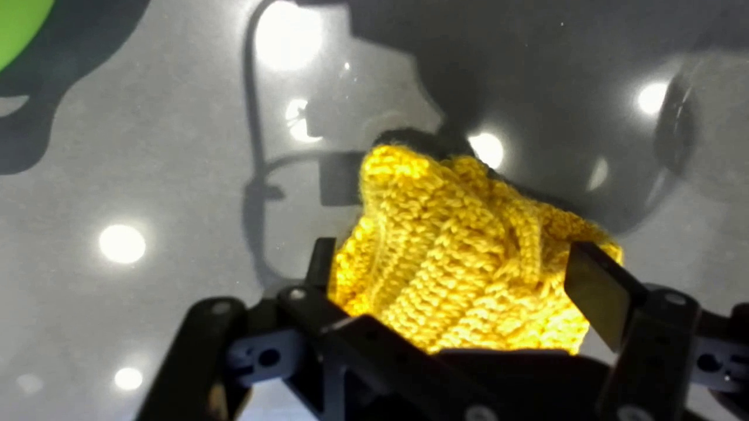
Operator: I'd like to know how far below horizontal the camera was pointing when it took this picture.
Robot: Around 66 deg
